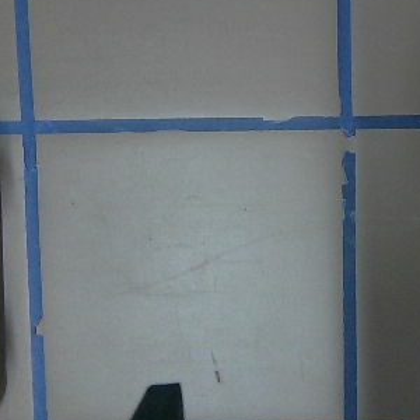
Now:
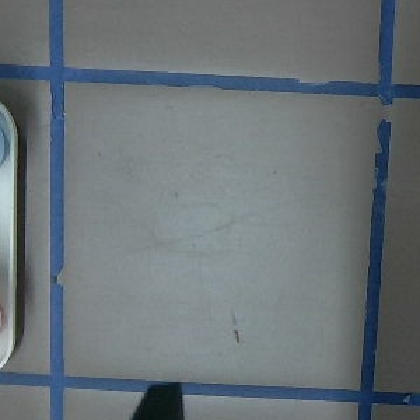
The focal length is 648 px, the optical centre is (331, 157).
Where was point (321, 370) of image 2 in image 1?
[304, 405]
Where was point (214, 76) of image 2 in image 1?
[181, 120]
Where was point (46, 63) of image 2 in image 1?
[17, 118]
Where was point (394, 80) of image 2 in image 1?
[355, 112]
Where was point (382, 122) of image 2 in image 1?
[347, 154]
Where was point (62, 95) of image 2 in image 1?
[34, 148]
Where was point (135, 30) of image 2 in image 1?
[101, 80]
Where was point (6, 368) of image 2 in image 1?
out of view
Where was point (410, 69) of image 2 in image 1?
[370, 100]
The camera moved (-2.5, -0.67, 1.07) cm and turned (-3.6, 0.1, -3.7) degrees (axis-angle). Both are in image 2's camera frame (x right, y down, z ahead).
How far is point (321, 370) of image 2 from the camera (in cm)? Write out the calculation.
In image 1: (304, 405)
Lens distortion: small
Without the rotation = (304, 405) rotated by (3.6, -0.1, 3.7) degrees = (289, 357)
Parallax in x = 289 - 321 = -32 px
Pixels from centre = 289 - 331 = -42 px
Depth = (focal length * move right - pixels from centre * move ahead) / parallax = (648 * (-2.5) - (-42) * 1.07) / (-32) = (-1620 - (-44.94)) / (-32) = -1575.06 / (-32) = 49.2 cm
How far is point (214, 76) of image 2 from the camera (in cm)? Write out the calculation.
In image 1: (181, 120)
Lens distortion: small
Without the rotation = (181, 120) rotated by (3.6, -0.1, 3.7) degrees = (183, 69)
Parallax in x = 183 - 214 = -31 px
Pixels from centre = 183 - 331 = -148 px
Depth = (focal length * move right - pixels from centre * move ahead) / parallax = (648 * (-2.5) - (-148) * 1.07) / (-31) = (-1620 - (-158.36)) / (-31) = -1461.64 / (-31) = 47.1 cm
